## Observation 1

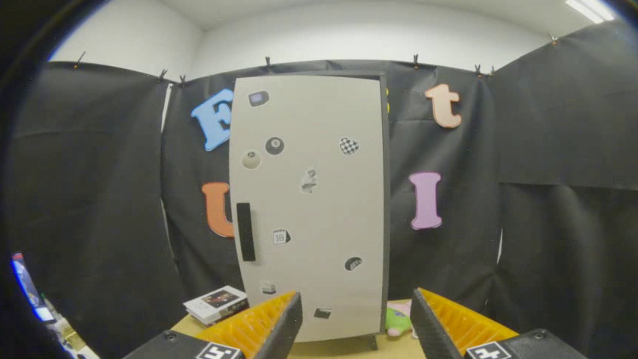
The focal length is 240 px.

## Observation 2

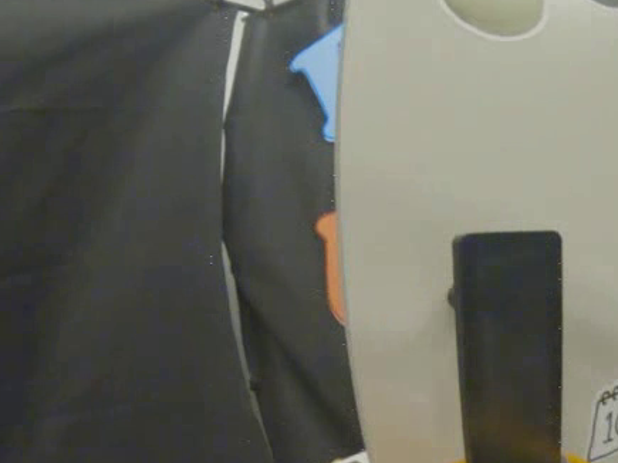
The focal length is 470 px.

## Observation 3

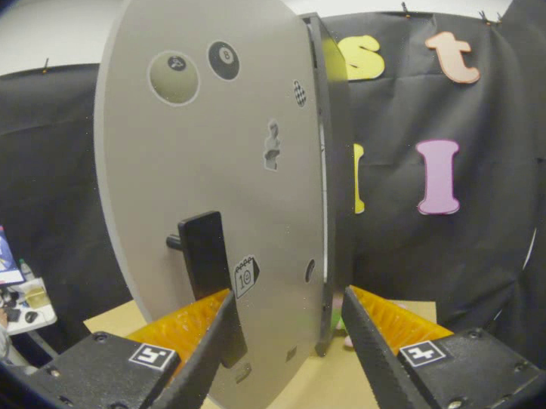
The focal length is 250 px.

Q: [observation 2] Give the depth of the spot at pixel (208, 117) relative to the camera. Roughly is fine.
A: roughly 120 centimeters
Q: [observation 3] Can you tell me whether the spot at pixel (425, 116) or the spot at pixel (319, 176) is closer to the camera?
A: the spot at pixel (319, 176)
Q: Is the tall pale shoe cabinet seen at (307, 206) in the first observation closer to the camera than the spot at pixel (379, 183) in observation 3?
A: yes
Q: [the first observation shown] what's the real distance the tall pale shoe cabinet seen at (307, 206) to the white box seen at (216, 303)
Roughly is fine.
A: roughly 64 centimeters
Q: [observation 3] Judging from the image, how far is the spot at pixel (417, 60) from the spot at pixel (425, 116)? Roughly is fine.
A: roughly 27 centimeters
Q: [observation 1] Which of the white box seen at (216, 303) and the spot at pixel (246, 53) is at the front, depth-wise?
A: the white box seen at (216, 303)
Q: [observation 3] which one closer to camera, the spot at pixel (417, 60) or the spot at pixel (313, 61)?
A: the spot at pixel (313, 61)
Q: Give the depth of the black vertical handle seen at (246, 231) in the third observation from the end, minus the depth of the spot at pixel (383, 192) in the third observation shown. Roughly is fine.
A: -32 centimeters
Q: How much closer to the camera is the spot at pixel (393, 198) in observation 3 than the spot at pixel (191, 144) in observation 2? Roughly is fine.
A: 31 centimeters
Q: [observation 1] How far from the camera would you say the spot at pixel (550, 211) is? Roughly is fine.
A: roughly 65 centimeters
